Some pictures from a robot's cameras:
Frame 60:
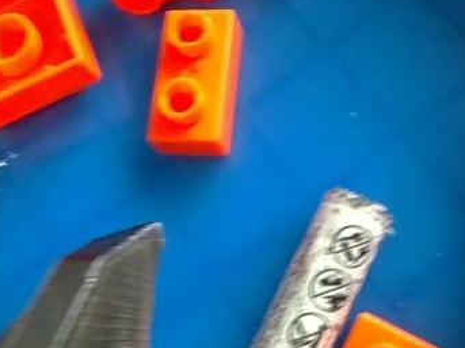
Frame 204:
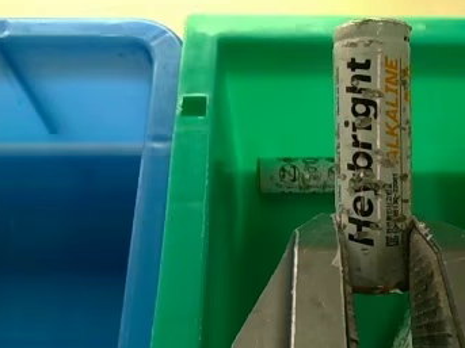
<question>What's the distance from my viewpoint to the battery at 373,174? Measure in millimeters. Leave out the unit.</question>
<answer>92</answer>
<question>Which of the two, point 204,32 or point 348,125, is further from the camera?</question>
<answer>point 204,32</answer>
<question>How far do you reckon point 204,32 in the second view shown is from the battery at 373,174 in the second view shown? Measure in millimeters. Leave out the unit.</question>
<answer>86</answer>
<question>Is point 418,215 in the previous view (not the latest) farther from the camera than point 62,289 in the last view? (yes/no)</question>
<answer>No</answer>
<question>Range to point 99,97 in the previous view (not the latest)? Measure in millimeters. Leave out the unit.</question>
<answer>138</answer>
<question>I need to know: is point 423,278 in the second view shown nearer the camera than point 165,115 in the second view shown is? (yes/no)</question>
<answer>Yes</answer>
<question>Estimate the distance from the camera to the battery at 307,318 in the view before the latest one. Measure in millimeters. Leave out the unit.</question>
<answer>97</answer>
